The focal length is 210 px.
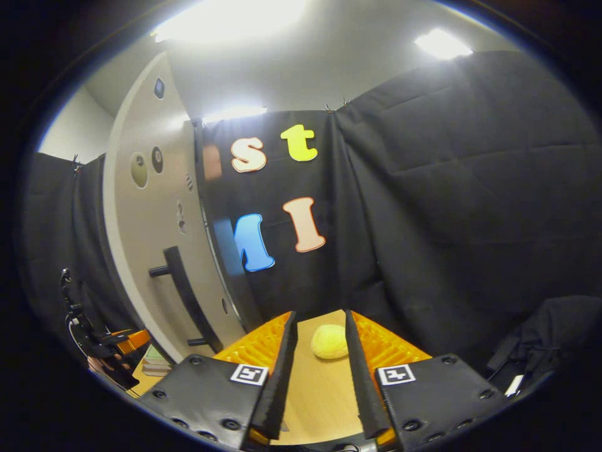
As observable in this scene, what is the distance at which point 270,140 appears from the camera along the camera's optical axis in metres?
1.086

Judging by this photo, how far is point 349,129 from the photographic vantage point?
3.665ft

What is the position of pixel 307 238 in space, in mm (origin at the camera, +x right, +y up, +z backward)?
(36, -80, -1093)

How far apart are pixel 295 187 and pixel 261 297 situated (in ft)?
2.322

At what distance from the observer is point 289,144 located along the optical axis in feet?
3.681

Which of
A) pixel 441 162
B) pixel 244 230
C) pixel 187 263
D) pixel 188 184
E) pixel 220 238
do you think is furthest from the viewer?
pixel 244 230

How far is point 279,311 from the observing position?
3.306 feet

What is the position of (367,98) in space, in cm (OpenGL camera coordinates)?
(38.7, 91.0, -95.5)

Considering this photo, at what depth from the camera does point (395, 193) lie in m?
0.957

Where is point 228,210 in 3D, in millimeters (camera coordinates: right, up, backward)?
(-373, 90, -978)

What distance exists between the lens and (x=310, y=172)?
45.03 inches

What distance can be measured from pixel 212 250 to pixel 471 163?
1.022 metres

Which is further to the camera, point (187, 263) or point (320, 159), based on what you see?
point (320, 159)

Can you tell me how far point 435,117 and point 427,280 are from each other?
37.07 inches

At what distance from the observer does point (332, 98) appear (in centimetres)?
112.6

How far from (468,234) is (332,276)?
778mm

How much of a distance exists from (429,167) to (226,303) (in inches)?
39.45

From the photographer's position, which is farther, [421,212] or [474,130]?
[421,212]

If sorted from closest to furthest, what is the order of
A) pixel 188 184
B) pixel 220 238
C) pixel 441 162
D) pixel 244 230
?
pixel 188 184
pixel 220 238
pixel 441 162
pixel 244 230

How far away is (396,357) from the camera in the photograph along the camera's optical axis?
7.0 centimetres

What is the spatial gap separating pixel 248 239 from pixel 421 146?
39.86 inches

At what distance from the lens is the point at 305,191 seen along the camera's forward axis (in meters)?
1.120

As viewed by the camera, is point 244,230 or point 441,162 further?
point 244,230
